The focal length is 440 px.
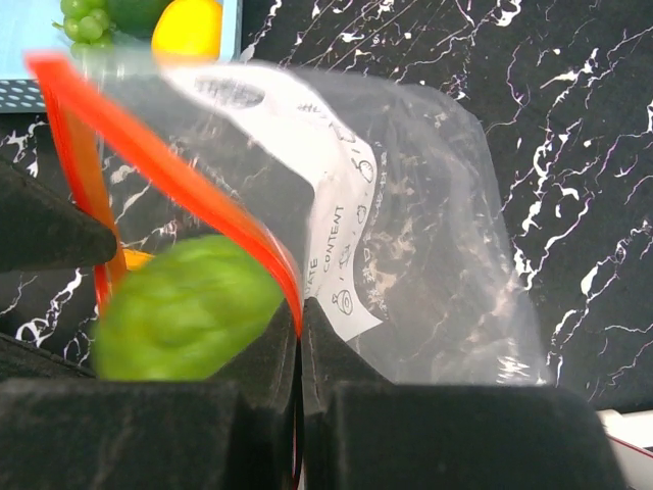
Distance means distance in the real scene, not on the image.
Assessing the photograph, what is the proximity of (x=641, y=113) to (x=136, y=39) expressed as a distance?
1.541 feet

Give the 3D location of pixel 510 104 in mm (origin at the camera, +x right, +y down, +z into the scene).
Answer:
(167, -127, 409)

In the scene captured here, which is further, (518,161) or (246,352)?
(518,161)

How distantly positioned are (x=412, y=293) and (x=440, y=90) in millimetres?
189

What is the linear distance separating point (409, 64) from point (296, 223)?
18.3cm

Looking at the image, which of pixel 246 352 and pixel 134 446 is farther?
pixel 246 352

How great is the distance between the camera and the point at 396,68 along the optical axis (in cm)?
41.5

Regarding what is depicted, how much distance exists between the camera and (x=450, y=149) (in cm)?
40.1

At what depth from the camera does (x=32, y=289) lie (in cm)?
39.1

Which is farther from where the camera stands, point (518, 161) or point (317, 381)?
point (518, 161)

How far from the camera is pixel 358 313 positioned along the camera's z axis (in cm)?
38.4

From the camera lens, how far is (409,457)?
0.103ft

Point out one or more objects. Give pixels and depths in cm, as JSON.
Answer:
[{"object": "bag", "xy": [422, 245], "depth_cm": 38.4}, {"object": "yellow lemon", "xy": [188, 28], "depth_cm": 35.6}]

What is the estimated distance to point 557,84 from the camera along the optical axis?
1.348 ft

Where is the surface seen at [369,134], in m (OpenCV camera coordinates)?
(0.038, -0.099, 0.400)

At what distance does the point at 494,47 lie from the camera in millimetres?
417

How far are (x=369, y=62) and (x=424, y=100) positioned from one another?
2.47 inches

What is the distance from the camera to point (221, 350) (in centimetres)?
14.1
